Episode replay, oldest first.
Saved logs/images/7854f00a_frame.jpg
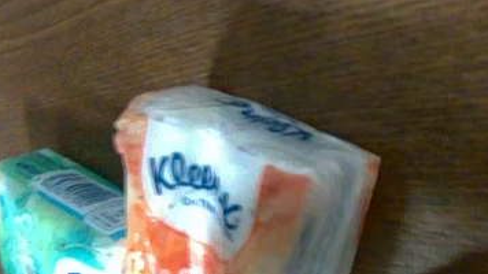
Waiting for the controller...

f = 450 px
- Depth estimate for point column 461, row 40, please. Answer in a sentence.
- The camera depth at point column 461, row 40 is 2.9 inches.
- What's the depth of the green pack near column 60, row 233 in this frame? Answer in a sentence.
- The green pack near column 60, row 233 has a depth from the camera of 4.9 inches.
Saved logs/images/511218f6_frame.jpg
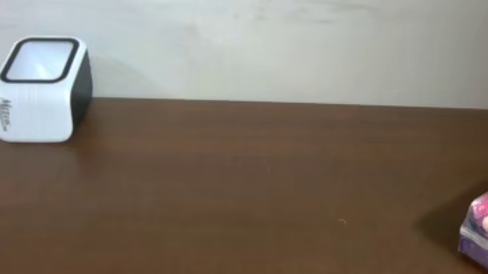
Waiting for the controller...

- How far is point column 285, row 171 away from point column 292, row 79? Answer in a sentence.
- Point column 292, row 79 lies at a distance from point column 285, row 171 of about 7.6 inches.
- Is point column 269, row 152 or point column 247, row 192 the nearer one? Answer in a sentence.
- Looking at point column 269, row 152 and point column 247, row 192, the camera sits closer to point column 247, row 192.
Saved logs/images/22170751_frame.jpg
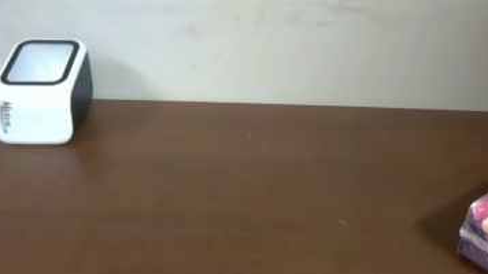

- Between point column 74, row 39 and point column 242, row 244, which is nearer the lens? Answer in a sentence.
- Out of point column 242, row 244 and point column 74, row 39, closest to the camera is point column 242, row 244.
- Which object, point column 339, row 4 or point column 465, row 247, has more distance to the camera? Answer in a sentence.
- Checking point column 339, row 4 against point column 465, row 247, the farther from the camera turns out to be point column 339, row 4.
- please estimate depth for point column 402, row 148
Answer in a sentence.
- Point column 402, row 148 lies at roughly 20.3 inches from the camera.
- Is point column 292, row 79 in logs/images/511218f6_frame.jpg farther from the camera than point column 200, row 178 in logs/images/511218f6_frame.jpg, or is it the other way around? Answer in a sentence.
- Of point column 292, row 79 in logs/images/511218f6_frame.jpg and point column 200, row 178 in logs/images/511218f6_frame.jpg, the camera is farther from point column 292, row 79 in logs/images/511218f6_frame.jpg.
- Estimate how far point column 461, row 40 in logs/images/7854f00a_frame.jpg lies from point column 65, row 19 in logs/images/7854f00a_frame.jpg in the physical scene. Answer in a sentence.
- Measured in 3D, the distance from point column 65, row 19 in logs/images/7854f00a_frame.jpg to point column 461, row 40 in logs/images/7854f00a_frame.jpg is 5.0 inches.
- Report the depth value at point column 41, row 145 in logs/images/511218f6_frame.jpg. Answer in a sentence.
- Point column 41, row 145 in logs/images/511218f6_frame.jpg has a depth from the camera of 20.2 inches.
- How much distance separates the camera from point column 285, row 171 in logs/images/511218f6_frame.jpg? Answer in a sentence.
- From the lens, point column 285, row 171 in logs/images/511218f6_frame.jpg is about 18.3 inches away.
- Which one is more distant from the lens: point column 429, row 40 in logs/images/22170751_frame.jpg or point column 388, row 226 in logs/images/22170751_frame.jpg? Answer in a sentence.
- Of point column 429, row 40 in logs/images/22170751_frame.jpg and point column 388, row 226 in logs/images/22170751_frame.jpg, the more distant from the viewpoint is point column 429, row 40 in logs/images/22170751_frame.jpg.
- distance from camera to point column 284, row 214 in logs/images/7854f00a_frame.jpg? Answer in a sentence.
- In camera coordinates, point column 284, row 214 in logs/images/7854f00a_frame.jpg has a depth of 2.9 inches.
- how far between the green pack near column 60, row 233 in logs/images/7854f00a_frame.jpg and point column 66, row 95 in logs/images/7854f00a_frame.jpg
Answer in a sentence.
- Taking depth into account, the green pack near column 60, row 233 in logs/images/7854f00a_frame.jpg and point column 66, row 95 in logs/images/7854f00a_frame.jpg are 2.4 inches apart.
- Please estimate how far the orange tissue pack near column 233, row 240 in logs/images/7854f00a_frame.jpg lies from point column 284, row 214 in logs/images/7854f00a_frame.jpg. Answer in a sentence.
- The actual distance between the orange tissue pack near column 233, row 240 in logs/images/7854f00a_frame.jpg and point column 284, row 214 in logs/images/7854f00a_frame.jpg is close to 0.4 inches.
